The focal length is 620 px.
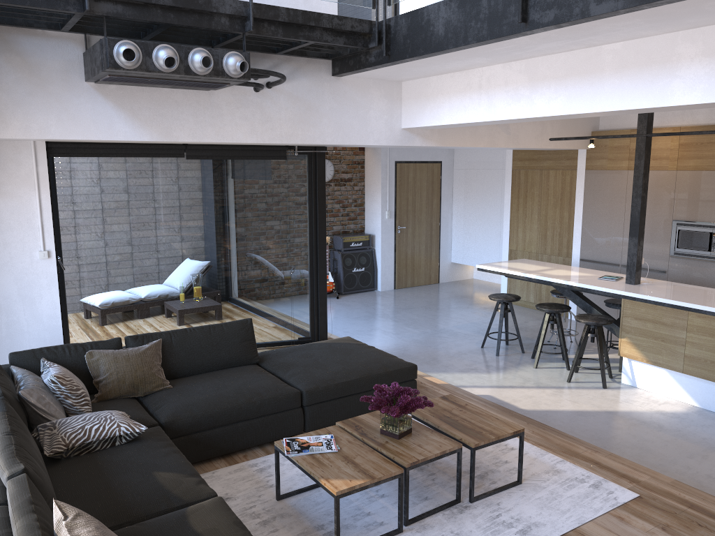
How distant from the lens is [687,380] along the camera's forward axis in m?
5.39

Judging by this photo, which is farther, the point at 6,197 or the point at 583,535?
the point at 6,197

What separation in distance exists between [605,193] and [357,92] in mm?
3701

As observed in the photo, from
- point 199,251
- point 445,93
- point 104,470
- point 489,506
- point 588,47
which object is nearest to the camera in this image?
point 104,470

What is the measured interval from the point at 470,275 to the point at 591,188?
375 cm

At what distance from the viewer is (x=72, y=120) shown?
14.9 feet

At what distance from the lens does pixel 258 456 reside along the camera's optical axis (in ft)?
13.2

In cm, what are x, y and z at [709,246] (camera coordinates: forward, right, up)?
(676, 384, 34)

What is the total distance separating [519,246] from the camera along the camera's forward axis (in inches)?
354

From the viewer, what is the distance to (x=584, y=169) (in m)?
7.95

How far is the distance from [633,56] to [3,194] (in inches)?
182

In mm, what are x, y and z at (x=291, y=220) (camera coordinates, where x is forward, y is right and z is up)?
(6348, -676, 581)

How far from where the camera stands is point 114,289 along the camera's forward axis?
5.96m

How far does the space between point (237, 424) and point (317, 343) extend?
1.39 metres

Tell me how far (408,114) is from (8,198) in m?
3.57

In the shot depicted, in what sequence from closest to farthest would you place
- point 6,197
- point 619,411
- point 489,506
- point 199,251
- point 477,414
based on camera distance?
point 489,506 < point 477,414 < point 6,197 < point 619,411 < point 199,251

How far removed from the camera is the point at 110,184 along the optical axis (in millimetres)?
5793

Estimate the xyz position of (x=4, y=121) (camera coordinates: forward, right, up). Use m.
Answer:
(4.29, -2.45, 1.08)

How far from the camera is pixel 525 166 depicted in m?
8.75

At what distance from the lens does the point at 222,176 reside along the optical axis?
6076mm

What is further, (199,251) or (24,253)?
(199,251)

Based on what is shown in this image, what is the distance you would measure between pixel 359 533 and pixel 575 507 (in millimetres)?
1207

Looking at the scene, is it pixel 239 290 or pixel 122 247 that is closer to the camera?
pixel 122 247
